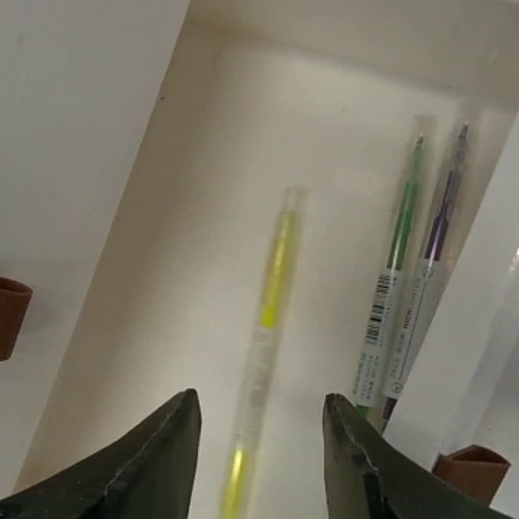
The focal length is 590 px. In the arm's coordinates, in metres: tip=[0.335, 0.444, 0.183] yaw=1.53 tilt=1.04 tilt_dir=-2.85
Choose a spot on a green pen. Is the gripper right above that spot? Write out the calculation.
Green pen: at (386, 300)
Where the gripper would land: (369, 401)
Error right in the image ≈ 0.007 m
Error up in the image ≈ 0.036 m
Image right, in the arm's axes = (cos(yaw), sin(yaw)) = (cos(1.53), sin(1.53)) = (0.041, 0.999)
Image up, in the arm's axes = (-sin(yaw), cos(yaw)) = (-0.999, 0.041)
Move = error right × image right + error up × image up = 0.007 × (0.041, 0.999) + 0.036 × (-0.999, 0.041) = (-0.036, 0.008) m
Goal = tip + move = (0.335, 0.444) + (-0.036, 0.008) = (0.299, 0.452) m
Length of the move = √((-0.036)² + 0.008²) = 0.037 m
Lined up (within 0.02 m)? 0.037 ≥ 0.02, so no
